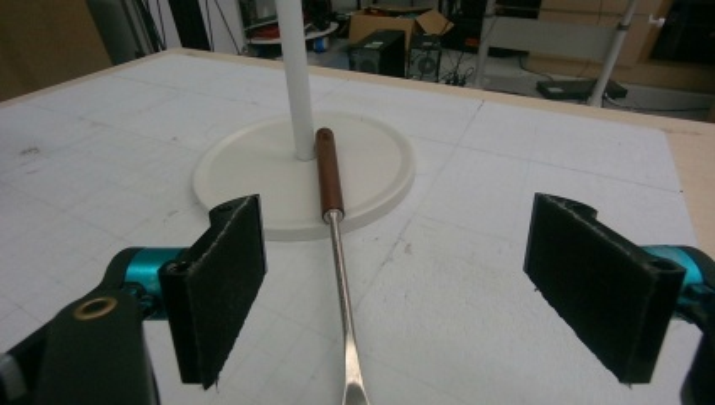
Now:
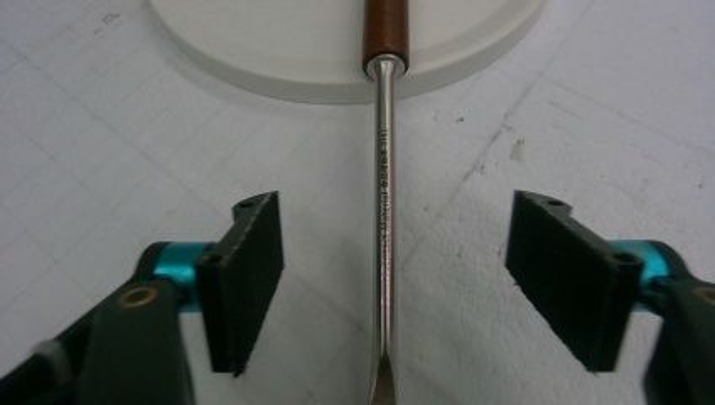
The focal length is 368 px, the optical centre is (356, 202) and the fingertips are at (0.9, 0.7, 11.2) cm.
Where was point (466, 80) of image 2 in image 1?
[377, 220]
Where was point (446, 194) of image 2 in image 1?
[373, 274]
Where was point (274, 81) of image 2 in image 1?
[273, 231]
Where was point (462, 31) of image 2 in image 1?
[370, 197]
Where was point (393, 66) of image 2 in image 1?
[337, 215]
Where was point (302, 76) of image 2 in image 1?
[289, 227]
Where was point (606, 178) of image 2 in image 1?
[453, 254]
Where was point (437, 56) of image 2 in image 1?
[360, 210]
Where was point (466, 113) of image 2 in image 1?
[378, 235]
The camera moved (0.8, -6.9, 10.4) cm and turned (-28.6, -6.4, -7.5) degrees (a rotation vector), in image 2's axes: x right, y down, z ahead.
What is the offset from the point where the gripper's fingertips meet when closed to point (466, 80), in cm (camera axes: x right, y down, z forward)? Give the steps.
Same point in image 1: (377, 220)
Lens distortion: small
Corrected for the turn = (377, 220) rotated by (28.6, 6.4, 7.5) degrees = (434, 30)
Disparity in y = 30 - 80 = -50 px
Pixels from centre = 30 - 202 = -172 px
Depth = (focal length * move down - pixels from centre * move ahead) / disparity = (368 * (-6.9) - (-172) * 10.4) / (-50) = (-2539.2 - (-1788.8)) / (-50) = -750.4 / (-50) = 15.0 cm
Right of the camera = (x - centre x) * depth / focal length = (466 - 356) * 15.0 / 368 = 4.5 cm
Down from the camera = (y - centre y) * depth / focal length = (80 - 202) * 15.0 / 368 = -5.0 cm
From the fingertips = (right, down, depth) - fingertips = (4.5, -5.0, 15.0) - (0.9, 0.7, 11.2) = (3.6, -5.7, 3.8) cm
Would closing now pinch that exact spot? no
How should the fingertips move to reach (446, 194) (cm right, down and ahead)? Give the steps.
Same point in image 1: (373, 274)
Lens distortion: small
Corrected for the turn = (373, 274) rotated by (28.6, 6.4, 7.5) degrees = (419, 90)
Disparity in y = 90 - 194 = -104 px
Pixels from centre = 90 - 202 = -112 px
Depth = (focal length * move down - pixels from centre * move ahead) / disparity = (368 * (-6.9) - (-112) * 10.4) / (-104) = (-2539.2 - (-1164.8)) / (-104) = -1374.4 / (-104) = 13.2 cm
Right of the camera = (x - centre x) * depth / focal length = (446 - 356) * 13.2 / 368 = 3.2 cm
Down from the camera = (y - centre y) * depth / focal length = (194 - 202) * 13.2 / 368 = -0.3 cm
From the fingertips = (right, down, depth) - fingertips = (3.2, -0.3, 13.2) - (0.9, 0.7, 11.2) = (2.3, -1.0, 2.0) cm
Would closing now pinch that exact spot? no
